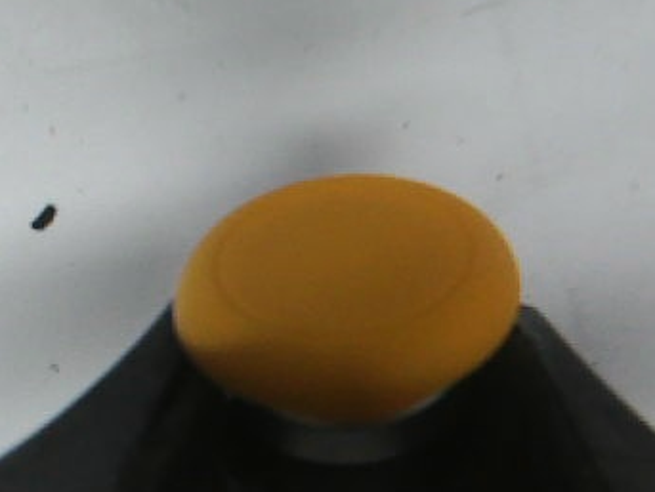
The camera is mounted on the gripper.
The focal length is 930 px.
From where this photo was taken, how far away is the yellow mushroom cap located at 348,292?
0.105 m
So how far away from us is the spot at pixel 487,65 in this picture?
0.185 m
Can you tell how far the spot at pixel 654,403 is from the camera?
0.203 m
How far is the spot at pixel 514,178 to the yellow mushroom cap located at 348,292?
0.095 m
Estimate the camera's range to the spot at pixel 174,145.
0.184 m
